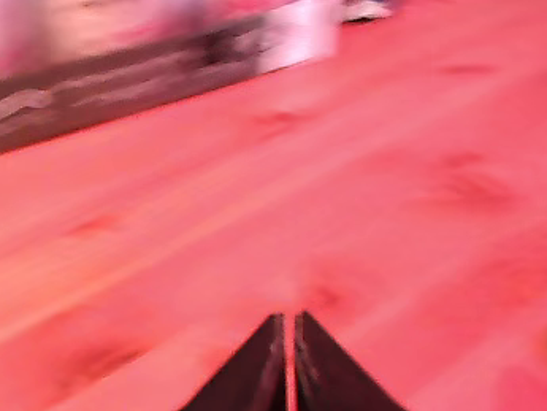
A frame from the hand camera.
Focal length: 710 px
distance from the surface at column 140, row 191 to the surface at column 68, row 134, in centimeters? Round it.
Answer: 7 cm
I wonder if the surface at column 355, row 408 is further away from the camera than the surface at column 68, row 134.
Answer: No
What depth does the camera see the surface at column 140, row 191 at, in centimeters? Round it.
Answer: 43 cm
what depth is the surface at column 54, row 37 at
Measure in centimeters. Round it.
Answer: 42 cm
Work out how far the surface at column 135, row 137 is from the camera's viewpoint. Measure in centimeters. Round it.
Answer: 46 cm
